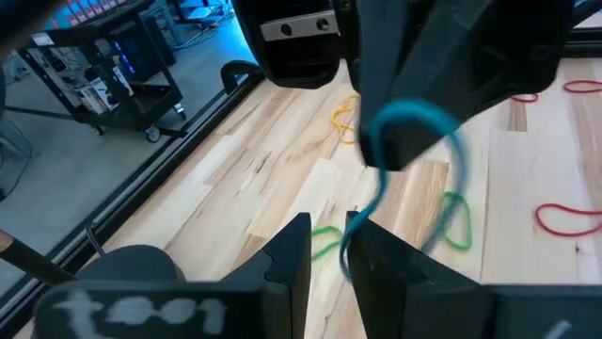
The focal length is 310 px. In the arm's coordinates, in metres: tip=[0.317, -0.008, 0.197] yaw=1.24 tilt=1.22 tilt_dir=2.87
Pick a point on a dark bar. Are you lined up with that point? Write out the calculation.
Dark bar: at (17, 253)
Where the gripper would land if lowered vertically: below the picture
Gap right in the picture ≈ -0.247 m
Gap up in the picture ≈ 0.066 m
Picture right, in the arm's axes = (cos(yaw), sin(yaw)) = (cos(1.24), sin(1.24)) = (0.325, 0.946)
Picture up, in the arm's axes = (-sin(yaw), cos(yaw)) = (-0.946, 0.325)
Move = gap right × picture right + gap up × picture up = -0.247 × (0.325, 0.946) + 0.066 × (-0.946, 0.325) = (-0.143, -0.212) m
Target = tip + move = (0.317, -0.008) + (-0.143, -0.212) = (0.174, -0.220) m
Distance to move = √((-0.143)² + (-0.212)²) = 0.256 m
Lined up (within 0.02 m)? 0.256 ≥ 0.02, so no
